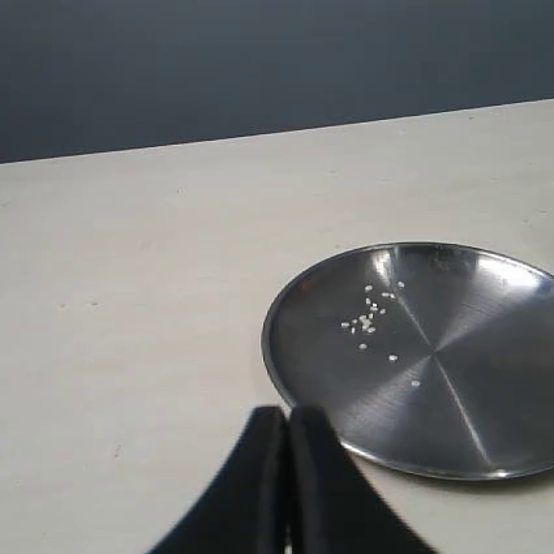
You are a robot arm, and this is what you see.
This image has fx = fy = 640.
- Say how far the tool tip is from the plate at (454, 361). [inches]
- Distance is 10.6 inches.
